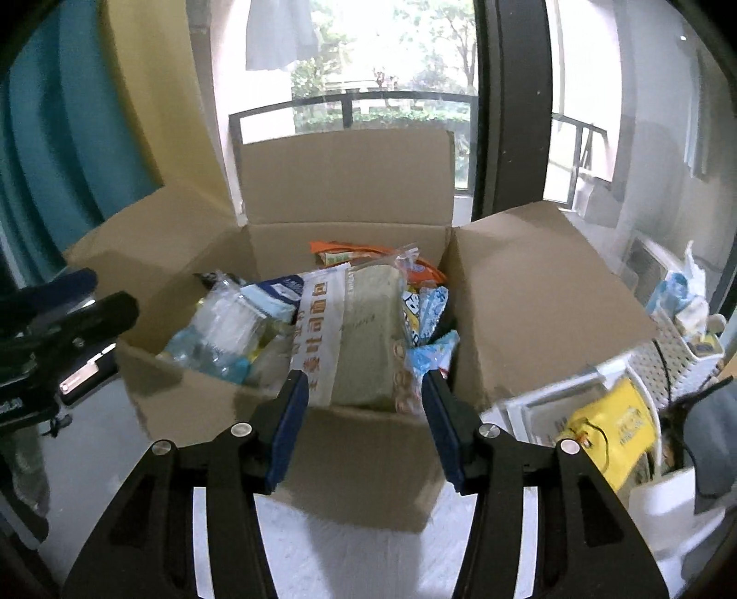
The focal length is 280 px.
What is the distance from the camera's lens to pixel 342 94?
131.0 centimetres

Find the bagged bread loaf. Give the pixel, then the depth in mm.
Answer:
(369, 332), 182 mm

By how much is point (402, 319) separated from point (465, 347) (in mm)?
47

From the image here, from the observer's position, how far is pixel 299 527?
0.572 ft

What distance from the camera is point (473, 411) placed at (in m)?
0.086

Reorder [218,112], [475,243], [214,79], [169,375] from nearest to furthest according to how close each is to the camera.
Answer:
[169,375], [475,243], [214,79], [218,112]

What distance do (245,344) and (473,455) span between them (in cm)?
19.6

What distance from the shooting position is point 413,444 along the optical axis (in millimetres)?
127

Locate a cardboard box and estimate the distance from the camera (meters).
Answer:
[369, 443], 0.131 meters

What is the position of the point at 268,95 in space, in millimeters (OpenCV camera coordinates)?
(-590, -1259, 1323)

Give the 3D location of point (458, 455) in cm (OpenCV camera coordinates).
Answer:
(2.7, 4.5, 7.1)

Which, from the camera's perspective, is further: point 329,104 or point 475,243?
point 329,104

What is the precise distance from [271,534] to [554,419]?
10.81 inches

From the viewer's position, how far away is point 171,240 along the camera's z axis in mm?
252

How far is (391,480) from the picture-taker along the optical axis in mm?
138

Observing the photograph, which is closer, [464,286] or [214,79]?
[464,286]

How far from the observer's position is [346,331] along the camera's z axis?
18.9cm

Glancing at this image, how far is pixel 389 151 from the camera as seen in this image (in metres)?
0.282

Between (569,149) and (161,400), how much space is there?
7.087 feet
